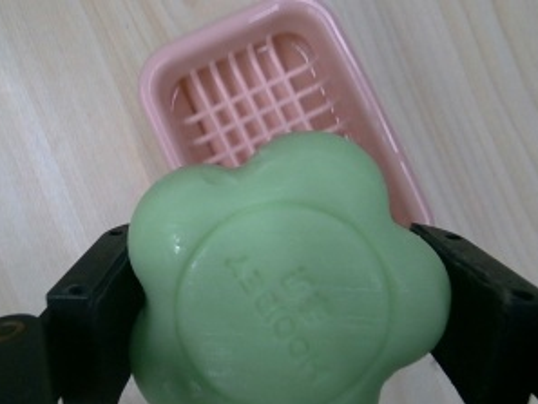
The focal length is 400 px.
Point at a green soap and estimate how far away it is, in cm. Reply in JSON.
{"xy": [296, 288], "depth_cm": 6.7}
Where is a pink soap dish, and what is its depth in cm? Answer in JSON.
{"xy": [259, 78], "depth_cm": 16.8}
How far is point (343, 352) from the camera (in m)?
0.07
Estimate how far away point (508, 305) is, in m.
0.07
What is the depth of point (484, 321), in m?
0.07
